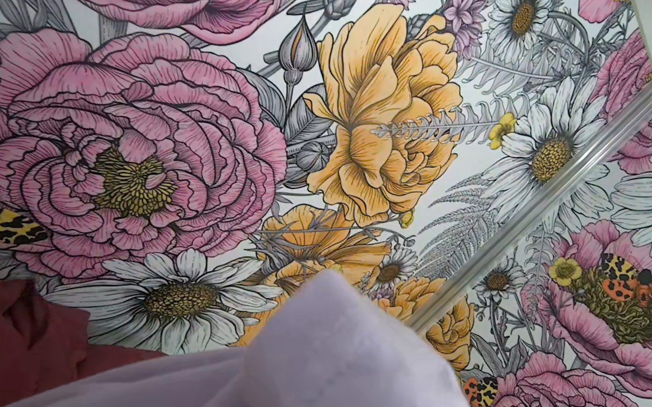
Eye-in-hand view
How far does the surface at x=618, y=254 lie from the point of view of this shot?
Looks like 70.7 cm.

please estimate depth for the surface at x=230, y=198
About 59.4 cm.

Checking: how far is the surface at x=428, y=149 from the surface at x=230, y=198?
Best guess: 32.2 cm.

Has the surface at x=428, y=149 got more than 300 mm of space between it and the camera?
yes

